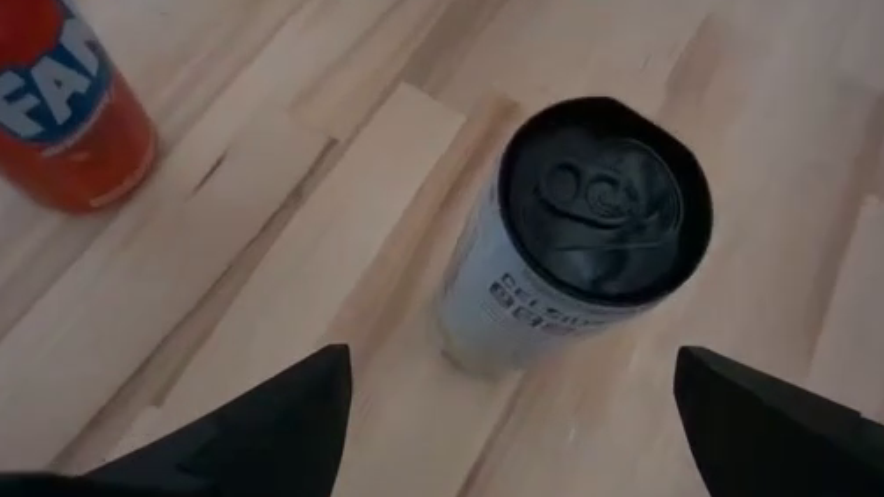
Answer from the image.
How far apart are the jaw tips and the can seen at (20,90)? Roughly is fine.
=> 7 in
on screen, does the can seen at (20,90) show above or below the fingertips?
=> above
